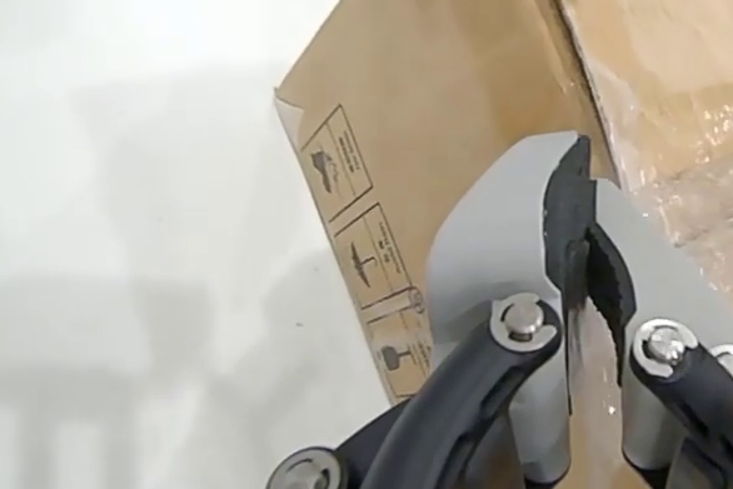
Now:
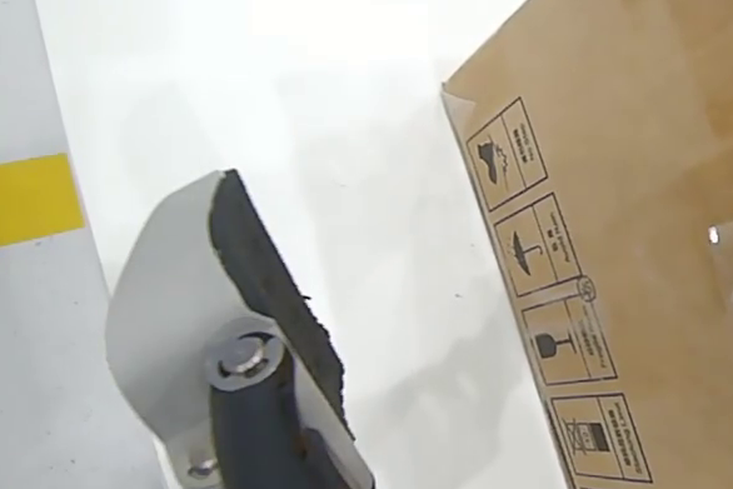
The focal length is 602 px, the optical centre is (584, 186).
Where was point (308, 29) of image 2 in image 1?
[116, 39]
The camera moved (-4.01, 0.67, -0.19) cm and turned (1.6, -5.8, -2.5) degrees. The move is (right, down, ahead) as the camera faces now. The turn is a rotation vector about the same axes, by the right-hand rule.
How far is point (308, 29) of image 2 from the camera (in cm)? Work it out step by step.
Same point in image 1: (116, 39)
Lens distortion: too large to triangulate
Depth by eye ≈ 24.1 cm
